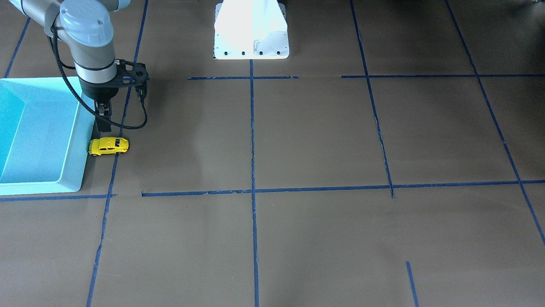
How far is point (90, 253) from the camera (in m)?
0.749
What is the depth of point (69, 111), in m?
0.906
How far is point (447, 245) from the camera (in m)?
0.791
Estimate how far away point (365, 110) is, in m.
0.963
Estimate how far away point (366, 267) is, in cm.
76.3
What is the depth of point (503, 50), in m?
1.104
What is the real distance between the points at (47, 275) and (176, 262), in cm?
31.3
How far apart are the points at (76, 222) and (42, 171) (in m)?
0.189
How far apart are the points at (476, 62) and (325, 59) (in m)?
0.556
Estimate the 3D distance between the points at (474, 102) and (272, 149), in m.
0.707
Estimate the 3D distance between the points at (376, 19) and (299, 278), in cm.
97.9
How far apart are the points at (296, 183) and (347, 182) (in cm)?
14.8
